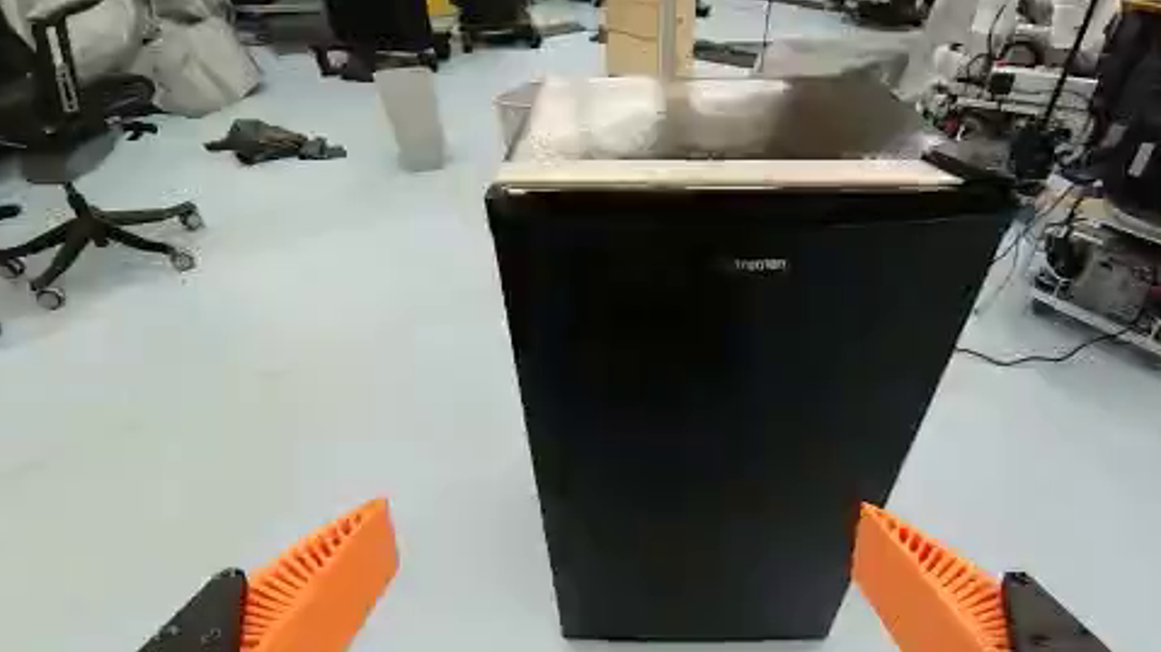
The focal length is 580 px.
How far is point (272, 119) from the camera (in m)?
3.31
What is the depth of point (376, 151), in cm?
286.4
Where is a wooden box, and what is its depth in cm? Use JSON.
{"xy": [643, 18], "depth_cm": 332.9}
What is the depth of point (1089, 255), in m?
1.59
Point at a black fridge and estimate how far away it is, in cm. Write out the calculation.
Pixel: (728, 389)
Edges: (514, 360), (948, 356)
Span in pixels = sqrt((948 - 514)^2 + (360 - 356)^2) = 434 px
Real span ≈ 45.0 cm
Distance = focal length * real span / span in pixels = 580 * 45.0 / 434 = 60.1 cm
